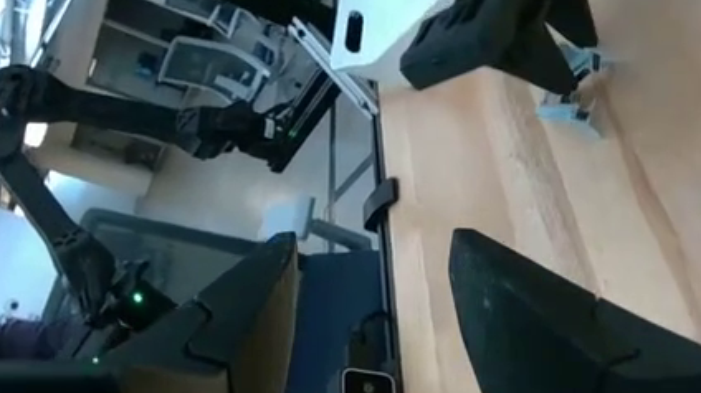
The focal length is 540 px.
| the point at (627, 279) z-depth | 28.0 centimetres |
| the point at (263, 331) depth from viewpoint | 7.3 centimetres |
| 3D dist the point at (263, 331) to the point at (625, 23) | 33.0 centimetres |
| depth at the point at (516, 10) | 24.8 centimetres |
| distance camera to the point at (625, 23) | 32.4 centimetres |
| nearest pick (the point at (521, 278), the point at (227, 174)) | the point at (521, 278) |
| depth of the point at (257, 392) | 7.1 centimetres |
